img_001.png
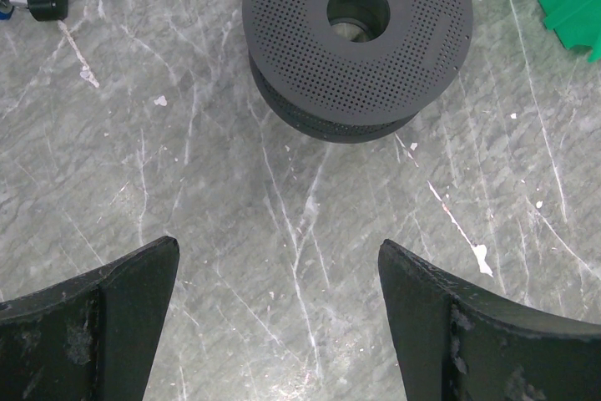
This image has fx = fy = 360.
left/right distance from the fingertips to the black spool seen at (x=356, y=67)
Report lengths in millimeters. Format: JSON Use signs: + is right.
{"right_mm": 59}
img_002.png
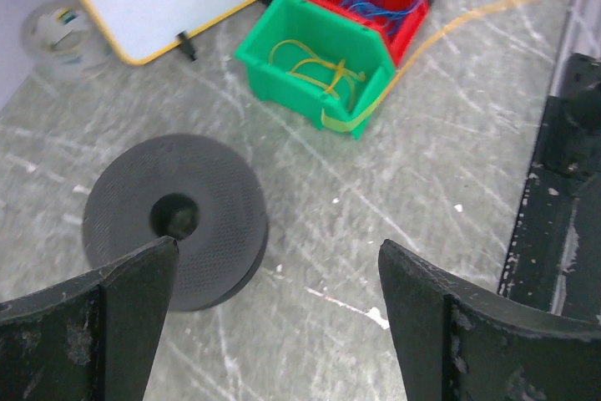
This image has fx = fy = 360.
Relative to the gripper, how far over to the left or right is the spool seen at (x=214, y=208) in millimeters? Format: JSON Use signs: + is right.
{"right_mm": -79}
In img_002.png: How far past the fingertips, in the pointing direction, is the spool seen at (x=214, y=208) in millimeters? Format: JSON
{"value_mm": 163}
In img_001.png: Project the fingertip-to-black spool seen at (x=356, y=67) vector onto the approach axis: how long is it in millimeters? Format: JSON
{"value_mm": 199}
